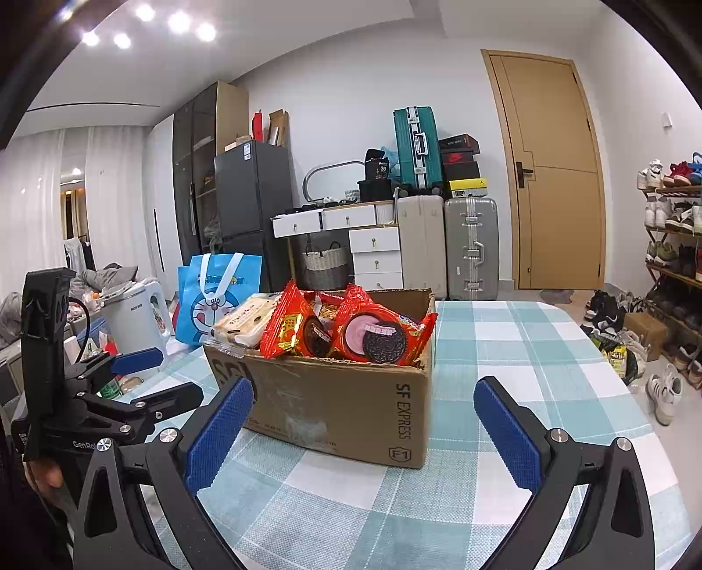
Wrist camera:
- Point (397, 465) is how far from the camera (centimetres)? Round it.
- about 21 cm
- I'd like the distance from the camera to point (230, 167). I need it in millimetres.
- about 2115 mm
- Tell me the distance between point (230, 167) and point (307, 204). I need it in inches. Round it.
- about 35 in
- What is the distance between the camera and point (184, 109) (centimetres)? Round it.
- about 211 cm
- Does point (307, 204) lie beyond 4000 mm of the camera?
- no
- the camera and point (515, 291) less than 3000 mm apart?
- yes
